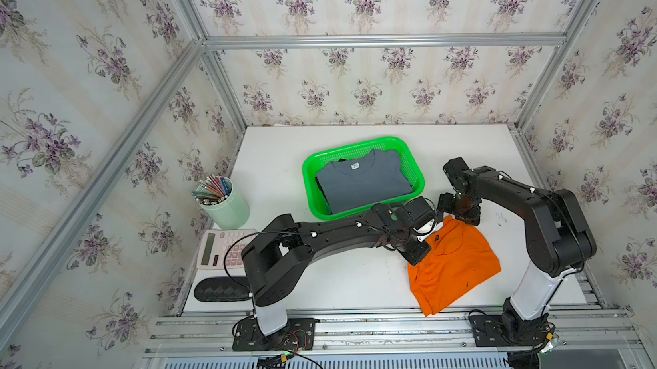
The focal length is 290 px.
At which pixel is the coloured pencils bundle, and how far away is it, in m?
(215, 189), 0.883 m
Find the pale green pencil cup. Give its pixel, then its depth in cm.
(217, 195), 89.2 cm
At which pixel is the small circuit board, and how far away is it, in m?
(271, 364), 0.730 m
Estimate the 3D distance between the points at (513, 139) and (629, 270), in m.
0.568
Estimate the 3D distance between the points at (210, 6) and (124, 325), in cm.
88.2
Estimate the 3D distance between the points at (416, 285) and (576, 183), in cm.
63.0
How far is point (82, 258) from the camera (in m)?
0.583
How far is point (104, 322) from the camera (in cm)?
63.1
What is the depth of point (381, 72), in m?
1.091
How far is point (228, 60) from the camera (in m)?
1.044
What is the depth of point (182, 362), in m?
0.716
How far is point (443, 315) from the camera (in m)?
0.785
